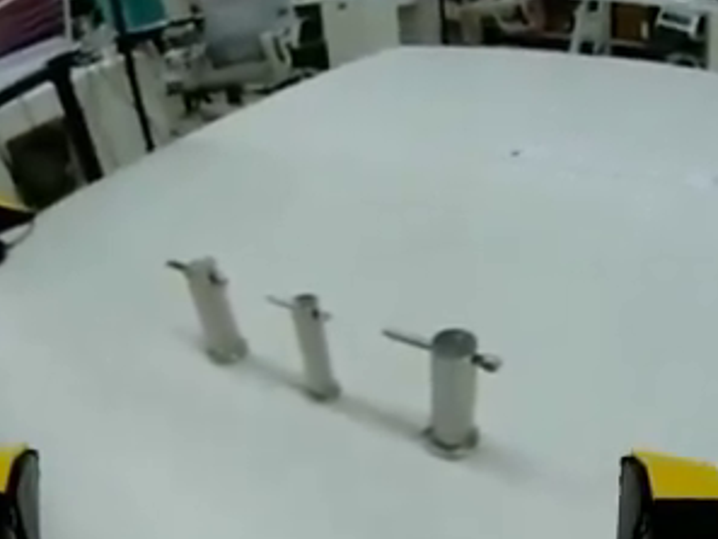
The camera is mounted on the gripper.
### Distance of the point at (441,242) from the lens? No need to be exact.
39 cm

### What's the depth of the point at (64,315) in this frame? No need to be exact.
36 cm

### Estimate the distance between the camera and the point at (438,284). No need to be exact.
35 cm

